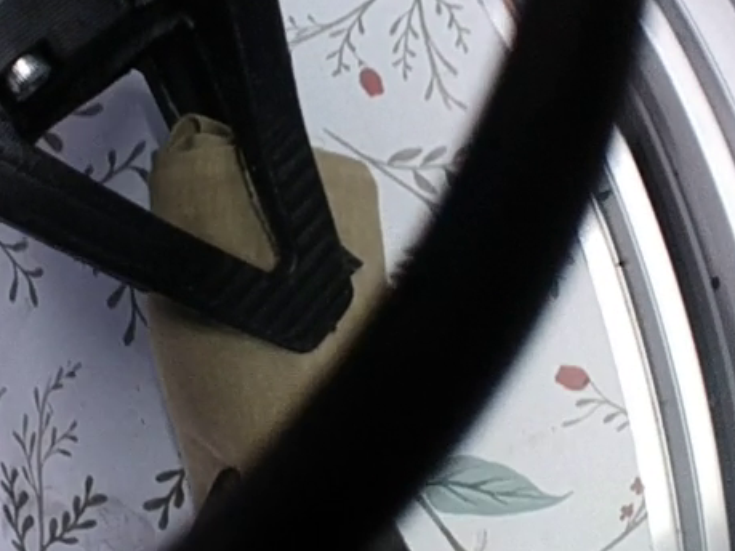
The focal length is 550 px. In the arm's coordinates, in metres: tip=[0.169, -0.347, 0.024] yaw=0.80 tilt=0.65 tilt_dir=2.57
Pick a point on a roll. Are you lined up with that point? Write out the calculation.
Roll: pixel (205, 377)
Spot straight below the gripper: (311, 460)
Error right in the picture ≈ -0.013 m
Error up in the picture ≈ 0.024 m
Picture right, in the arm's axes = (cos(yaw), sin(yaw)) = (cos(0.80), sin(0.80)) = (0.697, 0.717)
Picture up, in the arm's axes = (-sin(yaw), cos(yaw)) = (-0.717, 0.697)
Move = error right × picture right + error up × picture up = -0.013 × (0.697, 0.717) + 0.024 × (-0.717, 0.697) = (-0.026, 0.007) m
Target = tip + move = (0.169, -0.347) + (-0.026, 0.007) = (0.143, -0.340) m
Length of the move = √((-0.026)² + 0.007²) = 0.027 m
Lined up (within 0.02 m)? 0.027 ≥ 0.02, so no
